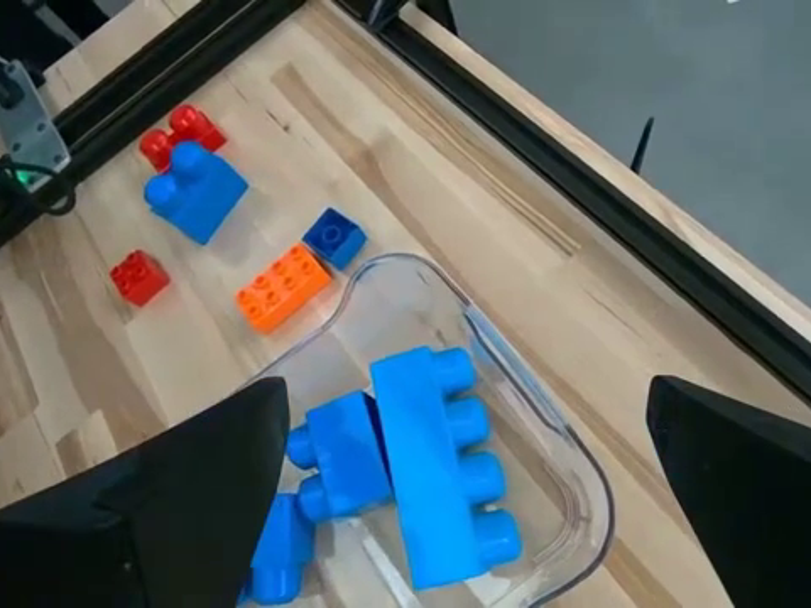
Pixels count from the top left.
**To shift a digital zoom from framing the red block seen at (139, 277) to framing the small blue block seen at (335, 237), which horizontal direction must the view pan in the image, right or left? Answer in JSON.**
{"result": "right"}

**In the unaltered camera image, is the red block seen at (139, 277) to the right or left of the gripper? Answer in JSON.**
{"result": "left"}

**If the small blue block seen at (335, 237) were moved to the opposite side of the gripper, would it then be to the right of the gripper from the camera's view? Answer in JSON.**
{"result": "yes"}

